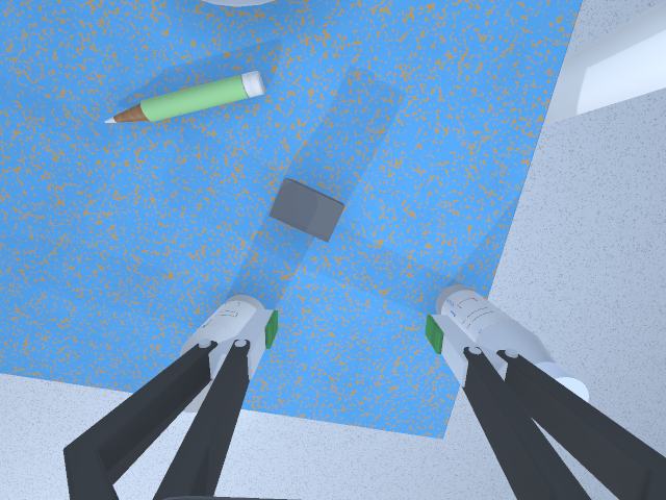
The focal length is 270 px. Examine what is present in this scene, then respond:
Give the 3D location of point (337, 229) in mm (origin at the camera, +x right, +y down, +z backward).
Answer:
(4, -19, -255)

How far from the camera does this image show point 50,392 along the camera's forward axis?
106.6 cm

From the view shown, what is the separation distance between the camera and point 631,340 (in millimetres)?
1005

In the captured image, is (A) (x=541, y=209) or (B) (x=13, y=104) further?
(A) (x=541, y=209)

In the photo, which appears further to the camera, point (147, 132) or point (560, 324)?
point (560, 324)

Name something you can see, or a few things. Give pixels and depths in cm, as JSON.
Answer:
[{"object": "bottle", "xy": [501, 332], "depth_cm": 18.1}, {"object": "block", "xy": [306, 209], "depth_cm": 20.4}, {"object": "marker", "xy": [194, 99], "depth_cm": 21.6}]

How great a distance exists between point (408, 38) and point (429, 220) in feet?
0.50

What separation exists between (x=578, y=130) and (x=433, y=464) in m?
1.36

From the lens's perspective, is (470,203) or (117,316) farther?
(117,316)

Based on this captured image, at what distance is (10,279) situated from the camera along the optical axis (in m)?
0.27

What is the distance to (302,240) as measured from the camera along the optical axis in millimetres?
257

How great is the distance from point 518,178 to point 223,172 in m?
0.27

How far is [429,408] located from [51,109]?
0.47 metres

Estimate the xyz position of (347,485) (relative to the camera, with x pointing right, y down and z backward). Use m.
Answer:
(0.061, 1.023, -1.162)

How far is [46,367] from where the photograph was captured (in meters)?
0.29

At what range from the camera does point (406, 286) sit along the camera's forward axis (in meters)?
0.27

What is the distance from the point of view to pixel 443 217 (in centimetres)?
25.2

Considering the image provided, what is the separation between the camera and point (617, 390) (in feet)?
3.45
